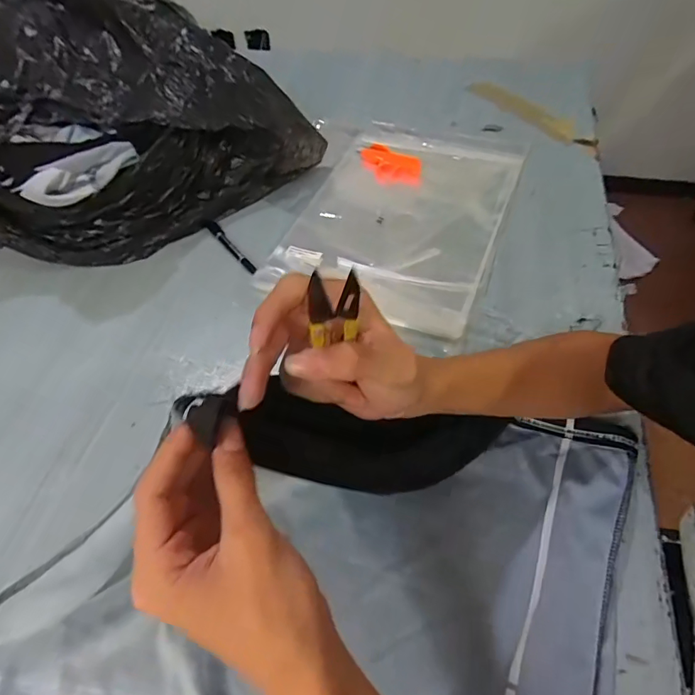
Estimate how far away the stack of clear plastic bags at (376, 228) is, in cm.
64.1
